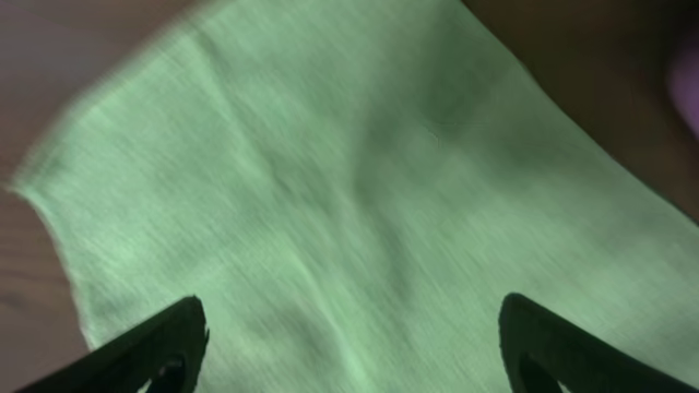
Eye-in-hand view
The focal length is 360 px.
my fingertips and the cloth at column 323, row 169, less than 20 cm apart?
yep
